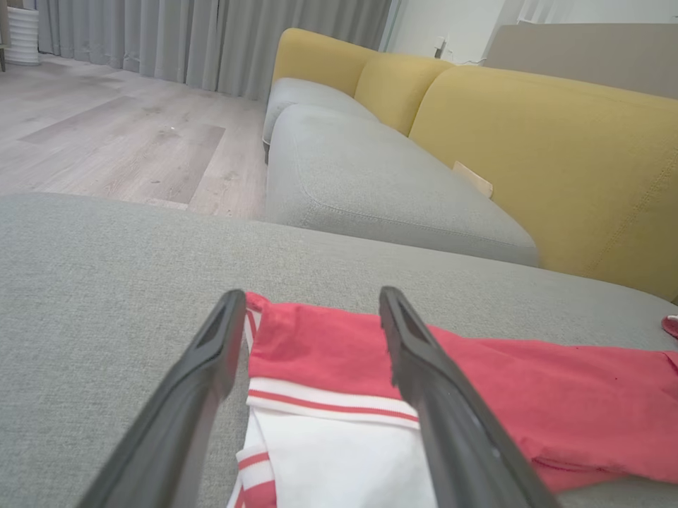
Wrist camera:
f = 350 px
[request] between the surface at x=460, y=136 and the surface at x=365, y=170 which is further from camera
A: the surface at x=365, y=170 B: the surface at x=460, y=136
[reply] B
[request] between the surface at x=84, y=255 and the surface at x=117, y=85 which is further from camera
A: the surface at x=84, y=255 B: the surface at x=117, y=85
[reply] B
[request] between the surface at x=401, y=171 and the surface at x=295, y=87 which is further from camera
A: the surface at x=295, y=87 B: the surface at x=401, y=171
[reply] A
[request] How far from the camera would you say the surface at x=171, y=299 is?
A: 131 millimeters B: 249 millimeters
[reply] B
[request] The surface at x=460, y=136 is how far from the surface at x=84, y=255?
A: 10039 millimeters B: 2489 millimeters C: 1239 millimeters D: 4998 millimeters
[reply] C
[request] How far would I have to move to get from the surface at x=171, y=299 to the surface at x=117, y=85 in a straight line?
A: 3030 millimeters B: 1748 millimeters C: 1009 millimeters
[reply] A
